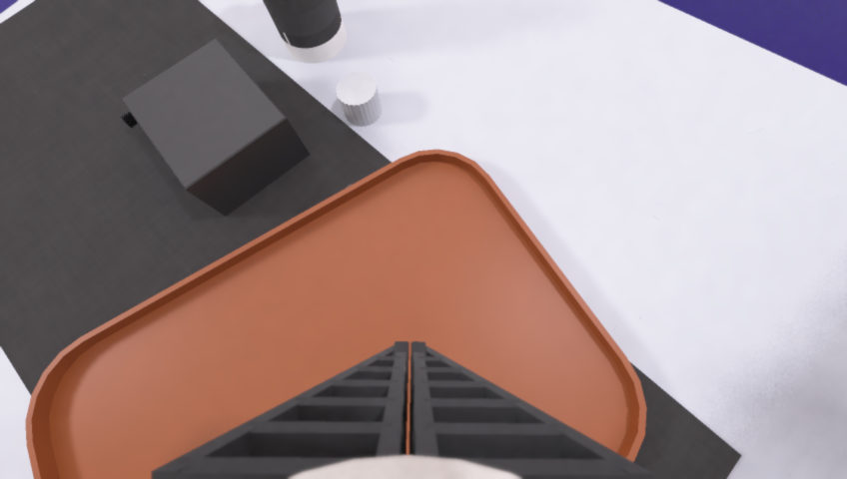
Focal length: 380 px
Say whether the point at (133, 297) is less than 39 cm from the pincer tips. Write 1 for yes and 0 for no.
1
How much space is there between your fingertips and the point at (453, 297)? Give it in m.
Approx. 0.105 m
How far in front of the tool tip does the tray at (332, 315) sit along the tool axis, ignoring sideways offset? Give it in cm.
Approx. 10.4 cm
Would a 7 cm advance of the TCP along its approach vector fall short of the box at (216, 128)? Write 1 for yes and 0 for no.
1
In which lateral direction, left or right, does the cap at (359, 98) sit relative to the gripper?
Left
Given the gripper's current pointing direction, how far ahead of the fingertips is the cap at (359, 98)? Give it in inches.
Approx. 5.4 in
